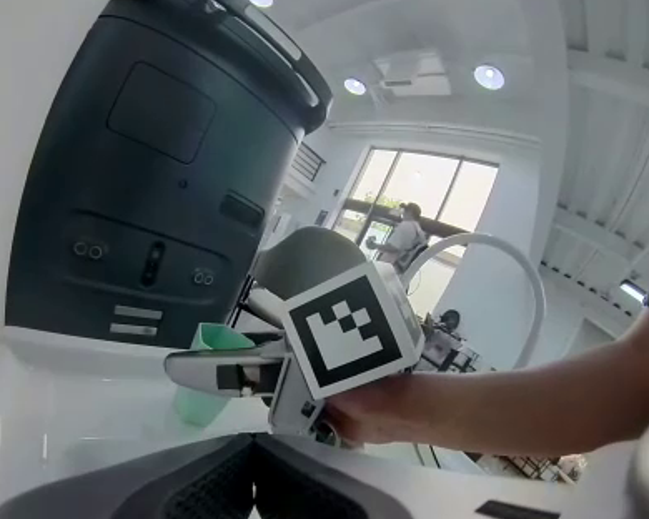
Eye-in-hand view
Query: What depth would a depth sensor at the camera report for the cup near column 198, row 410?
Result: 17.7 cm.
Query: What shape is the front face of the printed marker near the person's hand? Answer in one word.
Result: Square
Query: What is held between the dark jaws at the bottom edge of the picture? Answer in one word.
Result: Nothing
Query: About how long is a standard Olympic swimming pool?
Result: About 50 metres
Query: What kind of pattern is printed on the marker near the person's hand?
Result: It has a blocky black and white pattern.
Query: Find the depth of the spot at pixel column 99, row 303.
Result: 31.4 cm.
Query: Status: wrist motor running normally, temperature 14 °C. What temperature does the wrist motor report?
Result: The wrist motor reports a temperature of 14 °C.
